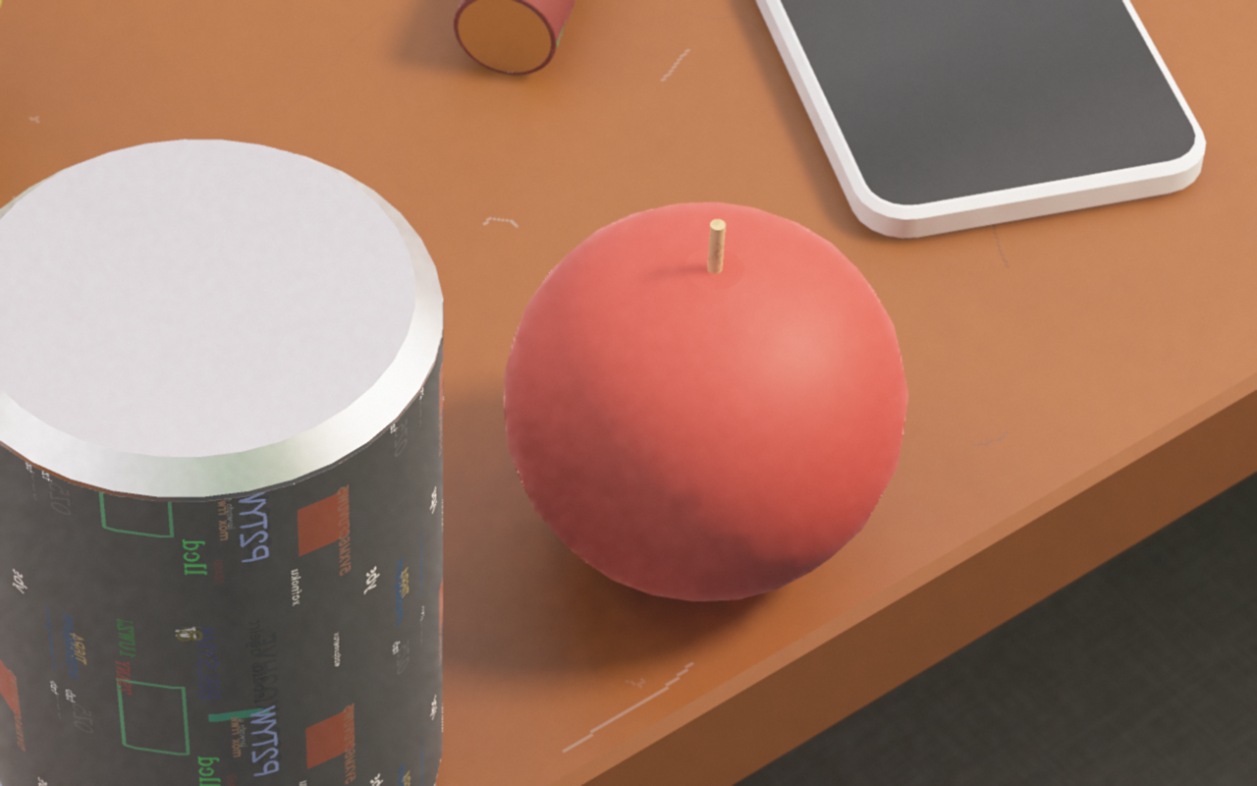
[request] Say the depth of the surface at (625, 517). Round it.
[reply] roughly 0.65 m
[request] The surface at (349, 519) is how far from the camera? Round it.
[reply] roughly 0.57 m
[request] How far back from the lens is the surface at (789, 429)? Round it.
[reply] roughly 0.64 m
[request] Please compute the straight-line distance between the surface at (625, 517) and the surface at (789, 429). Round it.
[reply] roughly 0.03 m
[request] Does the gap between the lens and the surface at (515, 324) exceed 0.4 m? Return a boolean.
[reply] true
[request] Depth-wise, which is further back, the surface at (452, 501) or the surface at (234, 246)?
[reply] the surface at (452, 501)
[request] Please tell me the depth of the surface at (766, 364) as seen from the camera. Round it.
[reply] roughly 0.64 m
